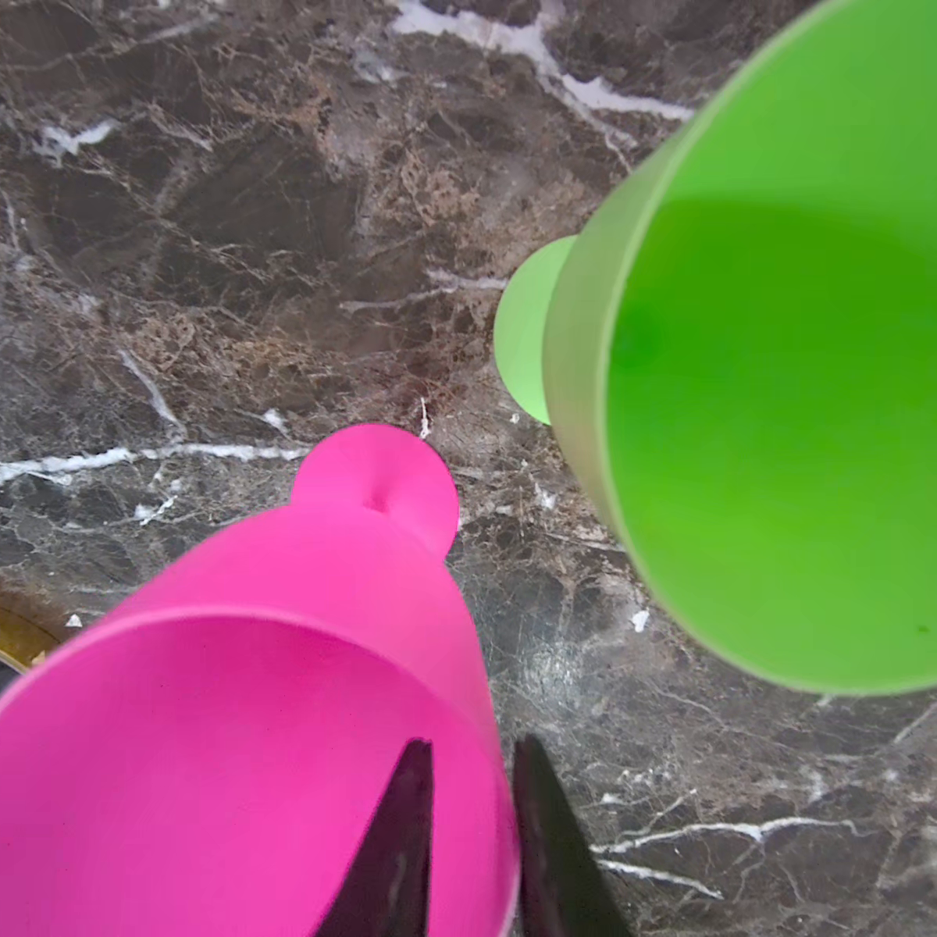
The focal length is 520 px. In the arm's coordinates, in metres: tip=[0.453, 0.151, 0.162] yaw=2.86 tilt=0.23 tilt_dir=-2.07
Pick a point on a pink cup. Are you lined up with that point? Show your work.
Pink cup: at (171, 778)
Where the gripper would land: (448, 508)
Offset right in the picture: about -0.062 m
Offset up in the picture: about -0.016 m
Picture right, in the arm's axes = (cos(yaw), sin(yaw)) = (cos(2.86), sin(2.86)) = (-0.961, 0.278)
Picture up, in the arm's axes = (-sin(yaw), cos(yaw)) = (-0.278, -0.961)
Move = offset right * picture right + offset up * picture up = -0.062 * (-0.961, 0.278) + (-0.016) * (-0.278, -0.961) = (0.064, -0.002) m
Target = tip + move = (0.453, 0.151) + (0.064, -0.002) = (0.517, 0.149) m
Distance to move = sqrt(0.064^2 + (-0.002)^2) = 0.064 m
Lined up (within 0.02 m)? 0.064 >= 0.02, so no
